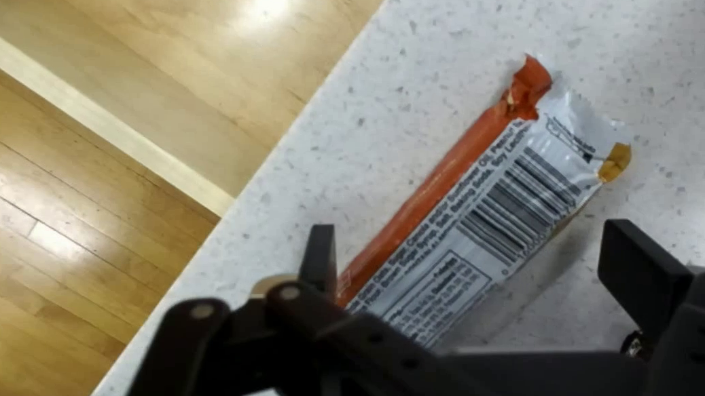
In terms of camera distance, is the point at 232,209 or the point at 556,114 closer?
the point at 556,114

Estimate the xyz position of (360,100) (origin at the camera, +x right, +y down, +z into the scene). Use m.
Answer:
(0.003, -0.032, 0.160)

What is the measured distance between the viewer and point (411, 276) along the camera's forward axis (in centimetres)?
15.9

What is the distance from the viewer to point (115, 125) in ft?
0.755

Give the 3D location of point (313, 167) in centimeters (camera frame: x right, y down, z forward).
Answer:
(-1.3, -1.0, 16.9)

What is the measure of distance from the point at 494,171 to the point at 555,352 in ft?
0.206

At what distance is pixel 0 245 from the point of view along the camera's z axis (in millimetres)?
1238

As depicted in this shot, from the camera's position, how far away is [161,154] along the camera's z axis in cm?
23.6

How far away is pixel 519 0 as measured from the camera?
14.8 centimetres

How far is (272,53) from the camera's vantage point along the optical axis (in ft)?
1.009

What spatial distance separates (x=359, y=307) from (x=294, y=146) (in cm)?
5.7

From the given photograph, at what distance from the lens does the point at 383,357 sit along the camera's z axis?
8.8 centimetres

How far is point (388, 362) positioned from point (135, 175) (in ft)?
3.881

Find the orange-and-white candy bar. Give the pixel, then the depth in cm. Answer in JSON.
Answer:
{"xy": [479, 211], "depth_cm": 15.1}

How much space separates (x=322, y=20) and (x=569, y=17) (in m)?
0.179

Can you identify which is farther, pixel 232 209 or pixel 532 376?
pixel 232 209

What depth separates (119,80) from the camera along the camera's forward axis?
25.9cm

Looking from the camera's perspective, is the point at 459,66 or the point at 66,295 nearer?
the point at 459,66
